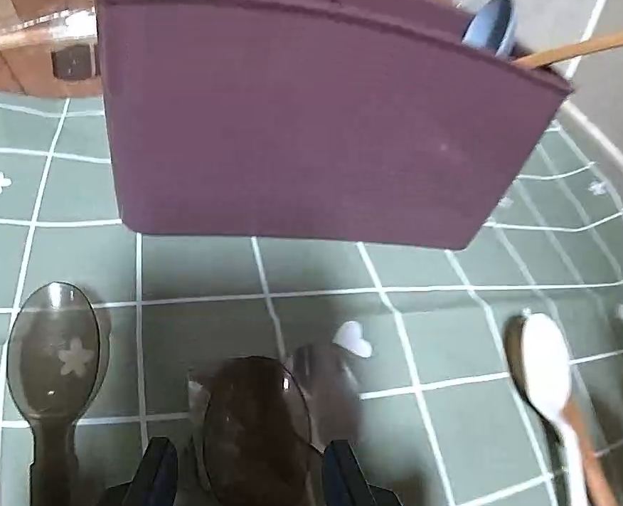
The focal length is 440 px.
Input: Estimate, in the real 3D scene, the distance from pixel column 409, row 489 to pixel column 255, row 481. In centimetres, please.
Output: 5.3 cm
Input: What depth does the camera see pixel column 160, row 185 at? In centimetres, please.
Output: 16.3 cm
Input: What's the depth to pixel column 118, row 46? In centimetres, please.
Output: 12.0 cm
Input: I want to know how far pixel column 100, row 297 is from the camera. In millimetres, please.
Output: 151 mm
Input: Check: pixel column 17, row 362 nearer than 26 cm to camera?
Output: Yes
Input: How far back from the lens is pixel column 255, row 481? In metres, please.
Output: 0.117 m
